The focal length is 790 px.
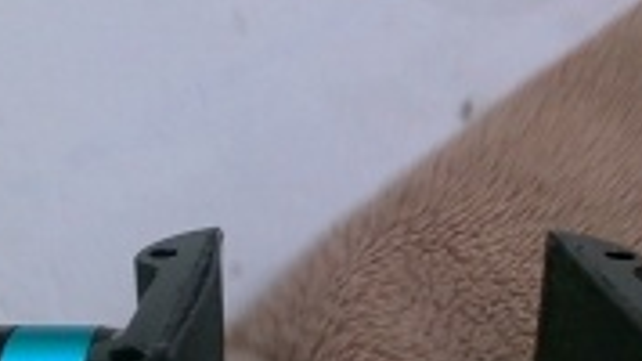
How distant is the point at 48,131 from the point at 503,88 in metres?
0.101

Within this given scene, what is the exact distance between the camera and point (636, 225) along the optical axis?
15.7cm

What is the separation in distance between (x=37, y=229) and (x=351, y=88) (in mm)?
74

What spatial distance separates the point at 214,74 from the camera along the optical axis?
0.585 ft

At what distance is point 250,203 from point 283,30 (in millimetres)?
49

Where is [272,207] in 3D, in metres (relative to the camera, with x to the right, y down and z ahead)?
(-0.010, 0.006, 0.159)

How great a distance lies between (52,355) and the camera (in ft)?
0.255

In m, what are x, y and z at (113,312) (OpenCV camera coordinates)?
(-0.039, 0.025, 0.143)

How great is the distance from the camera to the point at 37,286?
0.145 metres

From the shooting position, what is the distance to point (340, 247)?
142 mm

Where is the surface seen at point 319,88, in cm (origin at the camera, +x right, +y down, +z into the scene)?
(-0.1, -2.0, 17.9)

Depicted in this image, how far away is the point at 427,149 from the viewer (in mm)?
170

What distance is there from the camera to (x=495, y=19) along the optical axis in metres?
0.195

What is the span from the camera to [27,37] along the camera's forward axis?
0.589 feet

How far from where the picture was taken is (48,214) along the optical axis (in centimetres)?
15.4

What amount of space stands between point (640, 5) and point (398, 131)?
7.4 cm

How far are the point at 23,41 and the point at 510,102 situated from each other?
11.0 centimetres
